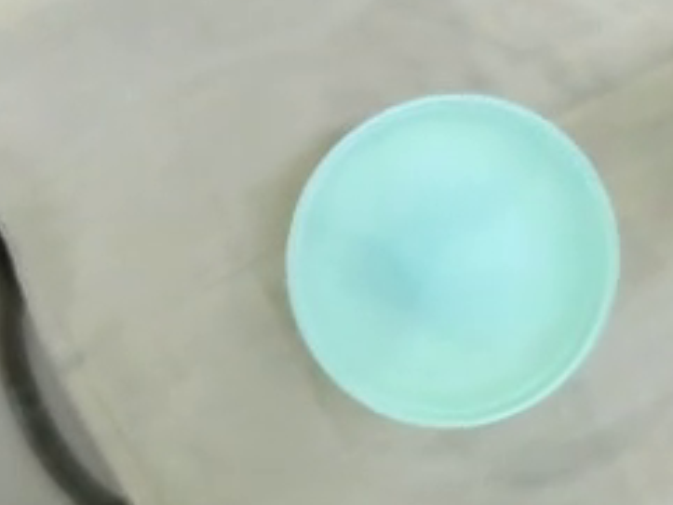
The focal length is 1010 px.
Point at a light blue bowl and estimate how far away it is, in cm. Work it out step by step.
Position in the image: (453, 232)
Edge pixels: (289, 260), (618, 260)
Apparent span = 618 - 289 = 329 px
Actual span ~ 12.0 cm
Depth = focal length * actual span / apparent span = 1010 * 12.0 / 329 = 36.8 cm
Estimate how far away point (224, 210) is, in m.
0.38
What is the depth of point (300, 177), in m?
0.38
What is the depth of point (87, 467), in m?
0.38
